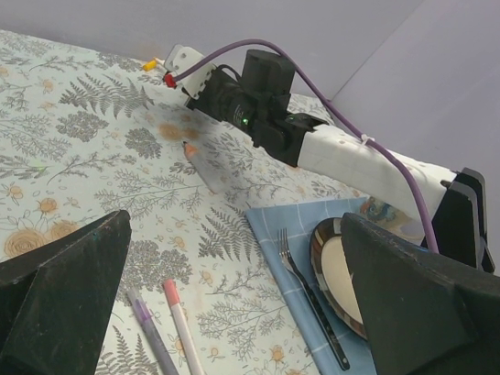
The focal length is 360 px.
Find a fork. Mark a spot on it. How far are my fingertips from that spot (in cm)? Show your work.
Where the fingertips would meet: at (234, 221), depth ≈ 14.9 cm
Fork: at (287, 259), depth ≈ 55.6 cm
Forward = object depth - fingertip depth = 55.6 - 14.9 = 40.7 cm
Right of the fingertips ≈ 7.7 cm
Down from the fingertips ≈ 10.8 cm
Total distance = √(forward² + right² + down²) = √(40.7² + 7.7² + 10.8²) = 42.8 cm
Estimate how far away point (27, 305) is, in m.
0.078
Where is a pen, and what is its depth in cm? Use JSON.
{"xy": [168, 370], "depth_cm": 37.1}
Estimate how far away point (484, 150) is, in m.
0.718
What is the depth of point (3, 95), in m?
0.474
